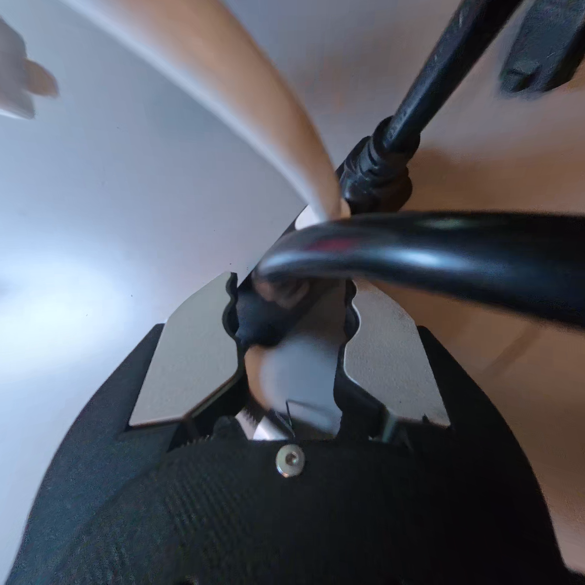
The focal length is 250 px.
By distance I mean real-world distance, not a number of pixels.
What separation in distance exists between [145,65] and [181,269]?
125 millimetres

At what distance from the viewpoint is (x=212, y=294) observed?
0.11 metres

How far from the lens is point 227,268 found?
0.527 feet

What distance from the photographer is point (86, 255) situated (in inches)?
6.52

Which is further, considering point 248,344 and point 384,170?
point 248,344

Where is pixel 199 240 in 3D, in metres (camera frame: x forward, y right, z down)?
(0.160, -0.061, -0.034)

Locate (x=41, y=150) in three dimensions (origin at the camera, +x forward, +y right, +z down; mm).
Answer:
(160, -164, -93)

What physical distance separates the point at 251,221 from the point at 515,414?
208mm

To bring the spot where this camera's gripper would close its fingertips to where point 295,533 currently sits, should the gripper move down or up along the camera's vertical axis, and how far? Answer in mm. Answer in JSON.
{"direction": "down", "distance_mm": 49}

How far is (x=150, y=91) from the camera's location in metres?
0.15

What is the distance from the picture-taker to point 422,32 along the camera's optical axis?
138mm

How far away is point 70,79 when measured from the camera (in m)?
0.15

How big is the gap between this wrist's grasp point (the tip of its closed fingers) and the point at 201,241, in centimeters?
6.5

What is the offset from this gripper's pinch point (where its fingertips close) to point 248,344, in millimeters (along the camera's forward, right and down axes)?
(2, -26, 40)

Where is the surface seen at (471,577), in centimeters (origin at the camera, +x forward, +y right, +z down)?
(3.7, 2.7, 4.3)

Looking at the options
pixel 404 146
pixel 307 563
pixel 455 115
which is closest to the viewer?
pixel 307 563

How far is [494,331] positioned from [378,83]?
16.4cm

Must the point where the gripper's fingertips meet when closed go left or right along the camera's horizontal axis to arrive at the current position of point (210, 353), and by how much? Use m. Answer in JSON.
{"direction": "left", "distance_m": 0.026}

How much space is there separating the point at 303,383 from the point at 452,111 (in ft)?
0.61

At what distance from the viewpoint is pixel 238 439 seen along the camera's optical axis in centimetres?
5.3

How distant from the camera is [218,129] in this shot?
0.497 ft

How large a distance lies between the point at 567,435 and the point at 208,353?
226 millimetres

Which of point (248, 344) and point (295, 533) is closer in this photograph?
point (295, 533)

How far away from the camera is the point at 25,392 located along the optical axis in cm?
17.9

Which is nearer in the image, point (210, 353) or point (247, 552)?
point (247, 552)

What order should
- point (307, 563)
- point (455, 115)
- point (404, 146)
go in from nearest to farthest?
point (307, 563) → point (404, 146) → point (455, 115)

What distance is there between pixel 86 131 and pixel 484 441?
0.24 m
